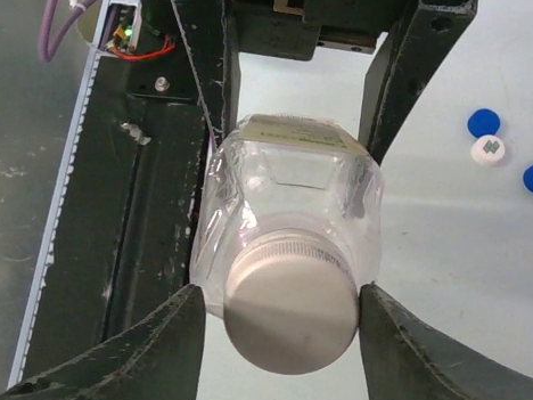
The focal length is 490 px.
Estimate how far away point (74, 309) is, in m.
0.417
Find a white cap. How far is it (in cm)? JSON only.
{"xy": [289, 286], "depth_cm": 13.4}
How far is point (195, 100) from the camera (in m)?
0.489
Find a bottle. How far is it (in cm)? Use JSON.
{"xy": [286, 254], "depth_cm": 13.3}
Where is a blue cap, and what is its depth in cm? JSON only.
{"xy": [484, 123], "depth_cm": 49.5}
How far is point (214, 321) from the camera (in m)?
0.424
